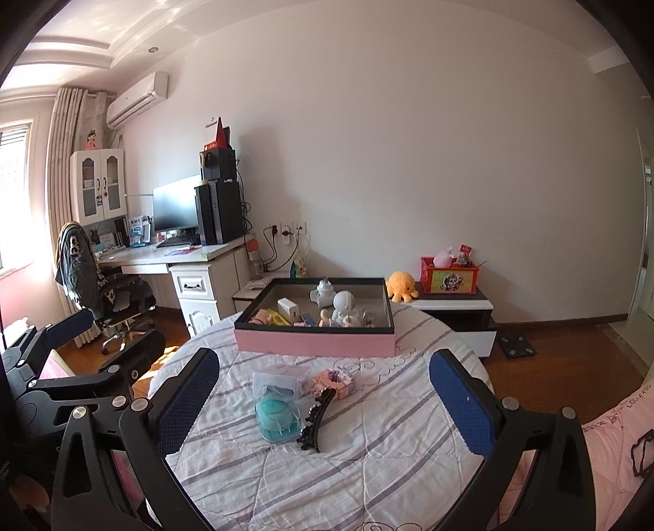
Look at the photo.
(1) Distance, the spot at pixel [363, 220] to the spot at pixel [251, 102] in feet? Return JSON.
Solution: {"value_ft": 3.7}
(2) Where along the depth axis is the spot at pixel [204, 239], counting from the camera in feet? Return JSON.
Solution: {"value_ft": 4.5}
(3) what is distance of the spot at pixel [175, 154] to the camera
Measure in feet. Return JSON.
Solution: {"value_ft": 5.3}
(4) what's the real distance the spot at pixel [175, 154] to the spot at pixel [204, 239]
Measure in feet. Return JSON.
Solution: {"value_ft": 3.1}
(5) What's the distance to the spot at pixel [475, 208] from the camera position in feet? Return JSON.
Solution: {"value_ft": 4.4}
